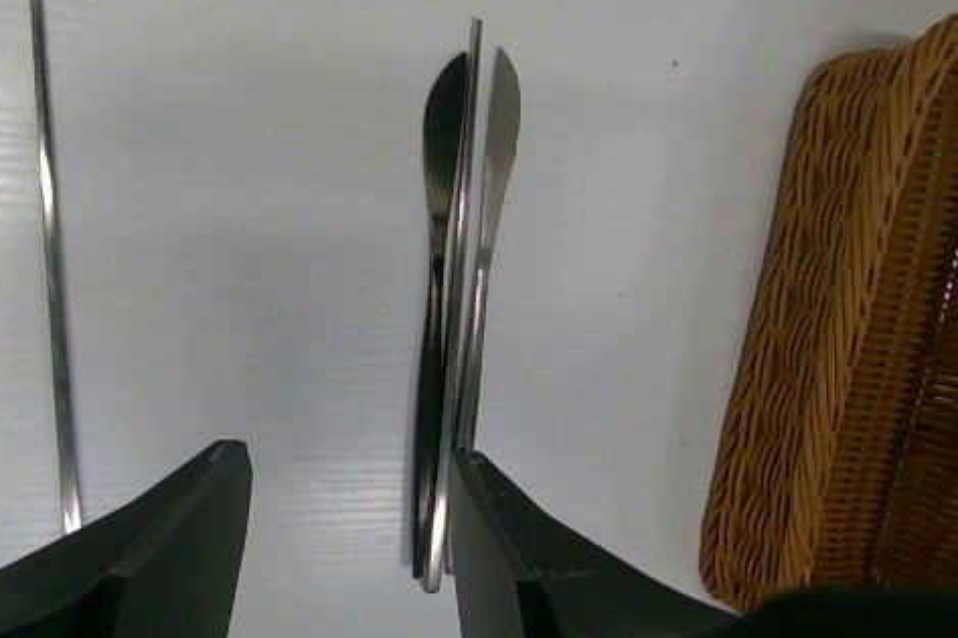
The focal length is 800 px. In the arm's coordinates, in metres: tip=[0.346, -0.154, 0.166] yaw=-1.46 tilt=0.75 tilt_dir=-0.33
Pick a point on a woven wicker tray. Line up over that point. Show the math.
Woven wicker tray: at (867, 456)
Where the gripper would land: (202, 333)
Error right in the picture ≈ 0.348 m
Error up in the picture ≈ -0.083 m
Picture right, in the arm's axes = (cos(yaw), sin(yaw)) = (cos(-1.46), sin(-1.46)) = (0.111, -0.994)
Picture up, in the arm's axes = (-sin(yaw), cos(yaw)) = (0.994, 0.111)
Move = error right × picture right + error up × picture up = 0.348 × (0.111, -0.994) + (-0.083) × (0.994, 0.111) = (-0.044, -0.355) m
Target = tip + move = (0.346, -0.154) + (-0.044, -0.355) = (0.302, -0.509) m
Length of the move = √((-0.044)² + (-0.355)²) = 0.358 m
Already lined up (within 0.02 m)? 0.358 ≥ 0.02, so no
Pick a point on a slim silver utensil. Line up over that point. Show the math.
Slim silver utensil: at (65, 432)
Where the gripper would land: (202, 333)
Error right in the picture ≈ -0.049 m
Error up in the picture ≈ -0.033 m
Picture right, in the arm's axes = (cos(yaw), sin(yaw)) = (cos(-1.46), sin(-1.46)) = (0.111, -0.994)
Picture up, in the arm's axes = (-sin(yaw), cos(yaw)) = (0.994, 0.111)
Move = error right × picture right + error up × picture up = -0.049 × (0.111, -0.994) + (-0.033) × (0.994, 0.111) = (-0.038, 0.045) m
Target = tip + move = (0.346, -0.154) + (-0.038, 0.045) = (0.308, -0.109) m
Length of the move = √((-0.038)² + 0.045²) = 0.059 m
Already lined up (within 0.02 m)? 0.059 ≥ 0.02, so no
